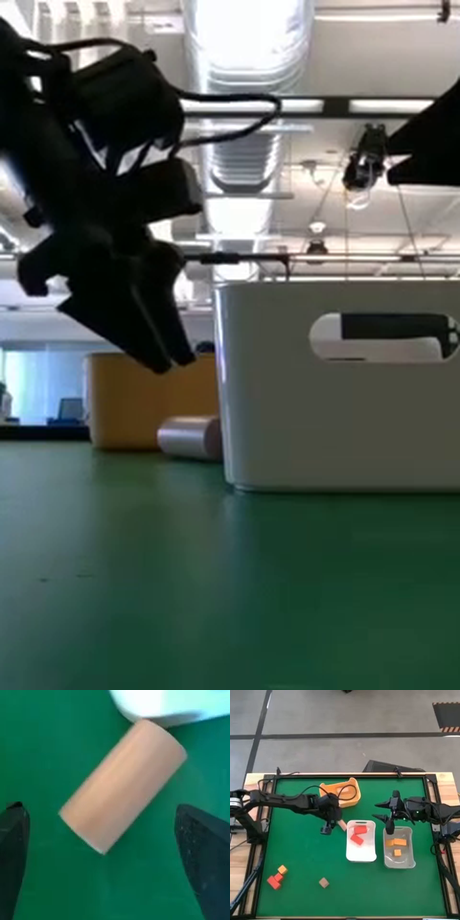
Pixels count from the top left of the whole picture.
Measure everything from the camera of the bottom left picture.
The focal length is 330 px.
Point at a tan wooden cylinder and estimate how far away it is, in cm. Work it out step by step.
Location: (122, 785)
Edge pixels: (79, 836), (167, 732)
Size in the image = √((167 - 79)² + (836 - 732)²) = 136 px
Physical size ≈ 6.7 cm
Depth = focal length · physical size / size in the image = 330 · 6.7 / 136 = 16.3 cm
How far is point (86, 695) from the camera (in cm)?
21.7
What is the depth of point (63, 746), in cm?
21.2
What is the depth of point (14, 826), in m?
0.087
